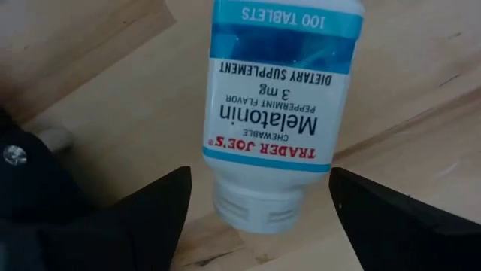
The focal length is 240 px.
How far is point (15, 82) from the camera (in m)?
0.12
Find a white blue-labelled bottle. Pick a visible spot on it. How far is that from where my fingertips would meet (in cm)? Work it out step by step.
Where the fingertips would meet: pixel (264, 180), depth ~ 11.0 cm
White blue-labelled bottle: pixel (278, 113), depth ~ 8.0 cm
Ahead = object depth - fingertip depth = 8.0 - 11.0 = -3.0 cm
Right of the fingertips ~ 0.2 cm
Down from the fingertips ~ -2.7 cm
Straight-line distance = sqrt(ahead**2 + right**2 + down**2) = sqrt((-3.0)**2 + 0.2**2 + (-2.7)**2) = 4.0 cm
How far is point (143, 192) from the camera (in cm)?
7.7
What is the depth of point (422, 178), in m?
0.13
